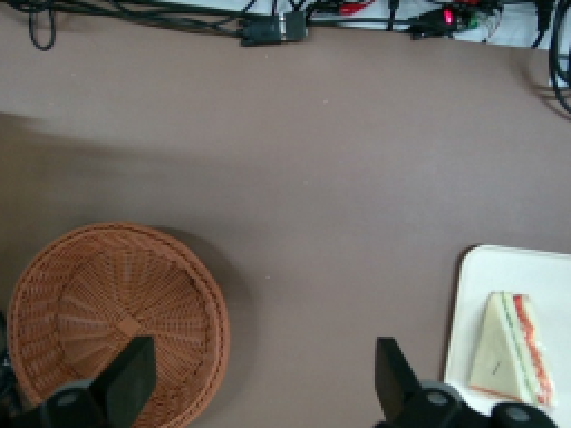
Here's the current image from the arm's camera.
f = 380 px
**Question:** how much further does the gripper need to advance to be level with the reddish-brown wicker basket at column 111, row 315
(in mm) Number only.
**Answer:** 336

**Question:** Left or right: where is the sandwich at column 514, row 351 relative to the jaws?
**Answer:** right

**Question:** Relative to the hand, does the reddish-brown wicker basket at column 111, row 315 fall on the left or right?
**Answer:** left

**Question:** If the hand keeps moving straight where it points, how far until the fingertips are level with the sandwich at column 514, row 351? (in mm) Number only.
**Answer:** 262

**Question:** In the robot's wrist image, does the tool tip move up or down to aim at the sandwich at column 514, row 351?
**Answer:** down

